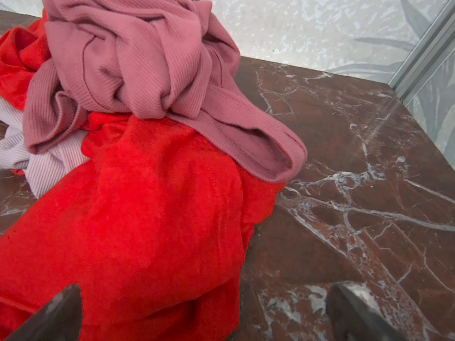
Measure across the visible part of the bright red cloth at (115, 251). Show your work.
Real size ≈ 13.0 cm
Edge pixels: (46, 193), (221, 340)
Apparent size = √((221 − 46)² + (340 − 193)²) = 229 px
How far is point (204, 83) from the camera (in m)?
0.157
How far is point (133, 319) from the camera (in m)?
0.118
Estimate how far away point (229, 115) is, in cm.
17.0
